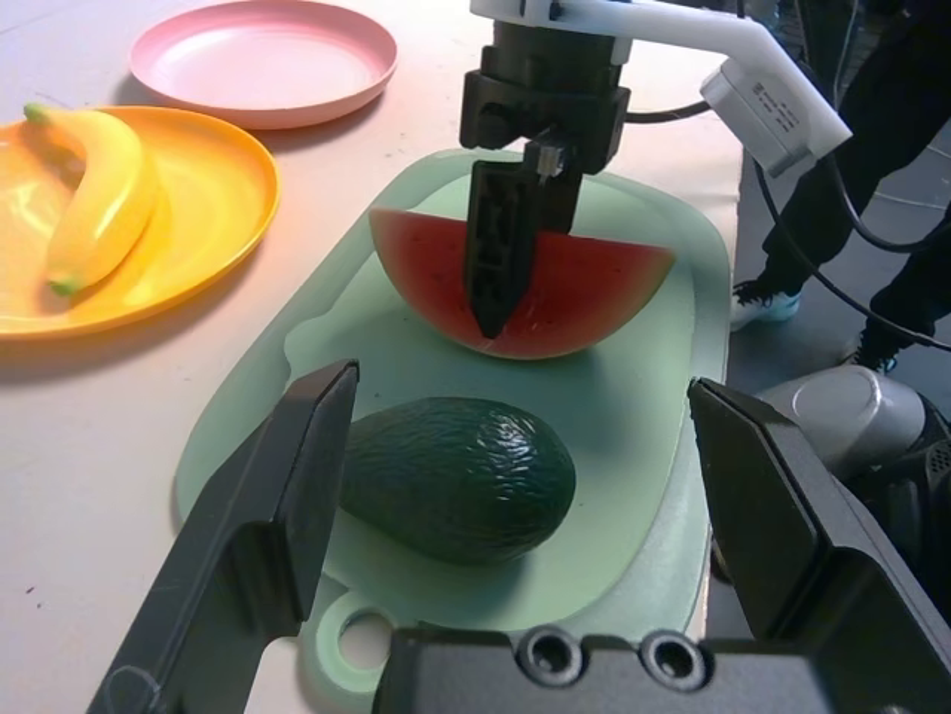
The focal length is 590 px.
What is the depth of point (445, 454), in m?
0.186
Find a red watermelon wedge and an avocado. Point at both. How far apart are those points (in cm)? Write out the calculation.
Red watermelon wedge: pixel (592, 283), depth ≈ 25.3 cm
Avocado: pixel (467, 479), depth ≈ 18.2 cm
Difference in the image plane ≈ 8.8 cm
Depth difference = 25.3 − 18.2 = 7.1 cm
Distance = √(difference in the image plane² + depth difference²) = √(8.8² + 7.1²) = 11.3 cm
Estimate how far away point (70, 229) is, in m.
0.295
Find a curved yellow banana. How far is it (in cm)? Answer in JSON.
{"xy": [107, 214], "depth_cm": 30.6}
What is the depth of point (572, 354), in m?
0.299
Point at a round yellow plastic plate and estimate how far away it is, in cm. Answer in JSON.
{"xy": [219, 174], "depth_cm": 37.0}
